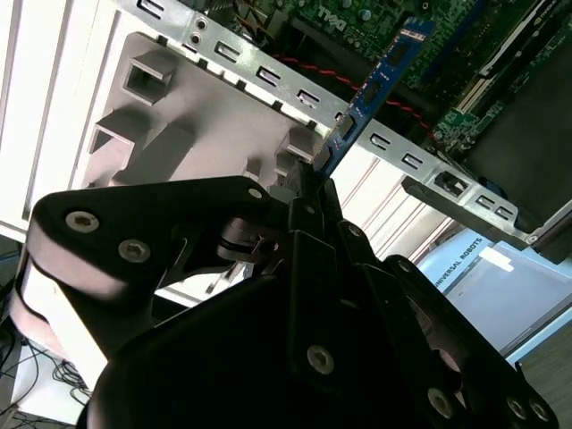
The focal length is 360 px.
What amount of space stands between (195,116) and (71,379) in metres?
1.905

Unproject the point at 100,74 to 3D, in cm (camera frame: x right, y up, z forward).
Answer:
(-17.4, 13.0, 33.2)

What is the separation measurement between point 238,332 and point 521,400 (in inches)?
2.86

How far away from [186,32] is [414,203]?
31.3 centimetres

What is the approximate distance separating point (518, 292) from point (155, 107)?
0.477m

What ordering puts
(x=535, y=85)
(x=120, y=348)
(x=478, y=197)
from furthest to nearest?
1. (x=535, y=85)
2. (x=478, y=197)
3. (x=120, y=348)

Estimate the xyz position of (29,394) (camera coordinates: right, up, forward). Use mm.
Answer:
(-1304, -935, 1791)

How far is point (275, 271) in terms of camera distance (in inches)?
3.89

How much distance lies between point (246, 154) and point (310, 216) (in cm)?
25.7

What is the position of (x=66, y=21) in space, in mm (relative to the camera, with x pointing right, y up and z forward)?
(-192, 167, 308)

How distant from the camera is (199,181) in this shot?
10.8cm

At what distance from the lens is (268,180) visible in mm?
381

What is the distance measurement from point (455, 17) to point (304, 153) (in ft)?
0.551

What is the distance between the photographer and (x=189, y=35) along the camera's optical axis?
162mm

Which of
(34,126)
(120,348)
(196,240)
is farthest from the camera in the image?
(34,126)

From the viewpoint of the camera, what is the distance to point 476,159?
0.337 metres

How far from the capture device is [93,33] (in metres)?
0.313

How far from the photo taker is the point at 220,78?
0.332 metres

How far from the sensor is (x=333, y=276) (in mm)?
92

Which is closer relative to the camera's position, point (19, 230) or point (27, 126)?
point (27, 126)

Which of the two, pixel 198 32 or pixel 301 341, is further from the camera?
pixel 198 32

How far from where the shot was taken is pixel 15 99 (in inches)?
13.60

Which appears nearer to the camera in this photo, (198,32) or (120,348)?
(120,348)
